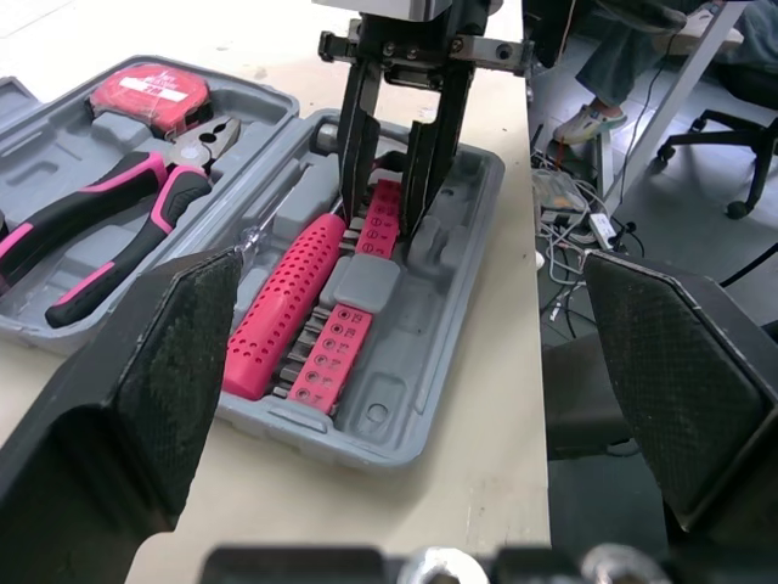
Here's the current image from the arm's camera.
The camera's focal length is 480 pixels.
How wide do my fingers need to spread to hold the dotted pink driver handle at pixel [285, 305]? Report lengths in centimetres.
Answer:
2.1 centimetres.
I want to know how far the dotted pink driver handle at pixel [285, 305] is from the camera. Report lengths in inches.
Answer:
7.4 inches.
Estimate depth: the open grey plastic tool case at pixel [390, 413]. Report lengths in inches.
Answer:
7.1 inches.
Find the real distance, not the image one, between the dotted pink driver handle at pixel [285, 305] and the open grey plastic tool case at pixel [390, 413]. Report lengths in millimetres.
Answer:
58 millimetres.
